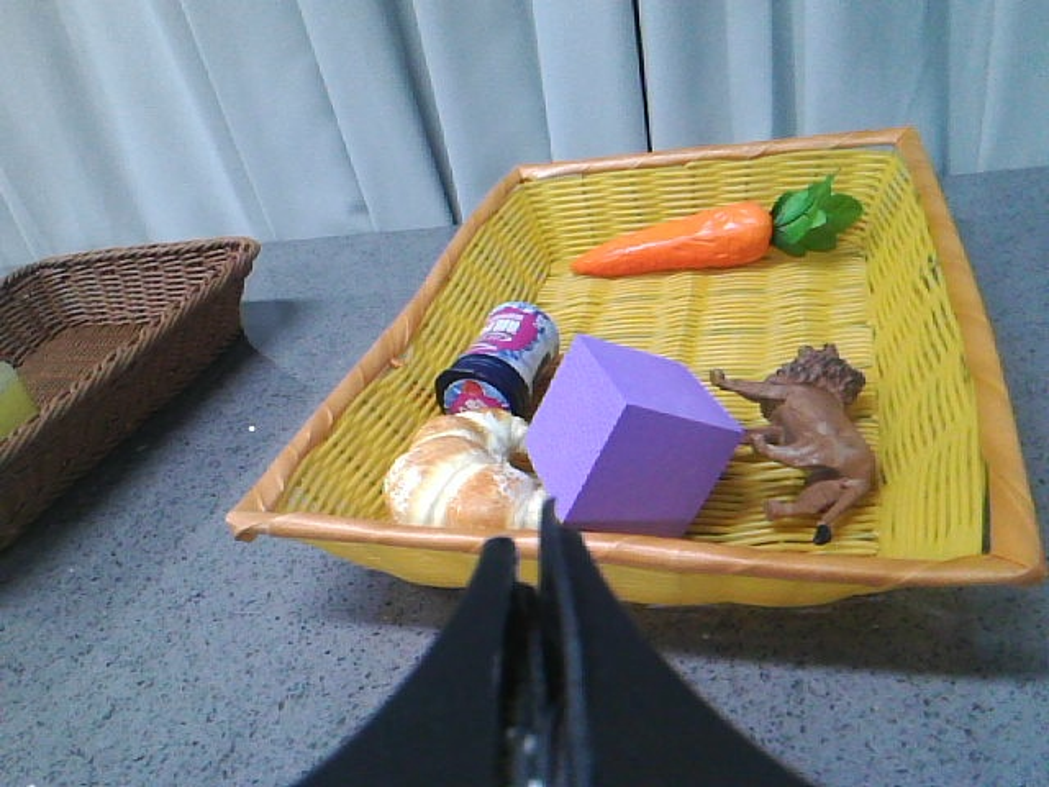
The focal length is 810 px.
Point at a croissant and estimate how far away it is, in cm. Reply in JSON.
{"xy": [461, 476], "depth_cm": 34.0}
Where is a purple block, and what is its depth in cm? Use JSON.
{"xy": [631, 441], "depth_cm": 31.2}
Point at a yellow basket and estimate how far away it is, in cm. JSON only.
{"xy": [948, 517], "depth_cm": 28.7}
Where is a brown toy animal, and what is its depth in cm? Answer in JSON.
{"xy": [810, 435], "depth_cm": 35.3}
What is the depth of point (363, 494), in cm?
38.3
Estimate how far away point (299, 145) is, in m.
0.774
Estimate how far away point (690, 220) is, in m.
0.542
